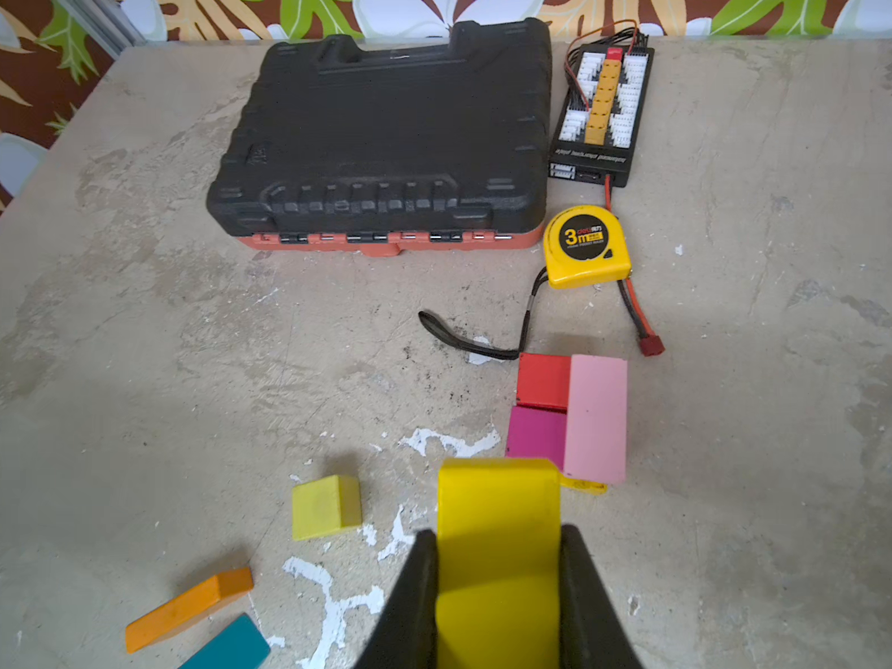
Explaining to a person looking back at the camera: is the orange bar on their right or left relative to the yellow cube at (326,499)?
Right.
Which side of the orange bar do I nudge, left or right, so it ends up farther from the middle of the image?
Right.
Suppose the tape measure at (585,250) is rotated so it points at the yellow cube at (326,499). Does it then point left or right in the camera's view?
Left.
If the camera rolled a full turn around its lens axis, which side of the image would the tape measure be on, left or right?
Right.
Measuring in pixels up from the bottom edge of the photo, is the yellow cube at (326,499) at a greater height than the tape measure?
No.
